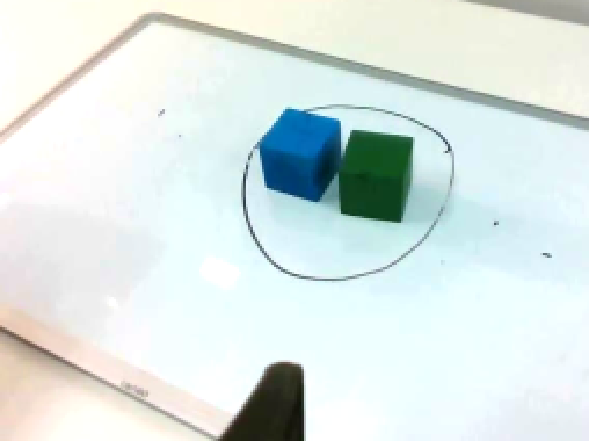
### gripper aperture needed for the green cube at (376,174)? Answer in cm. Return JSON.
{"estimate_cm": 5}

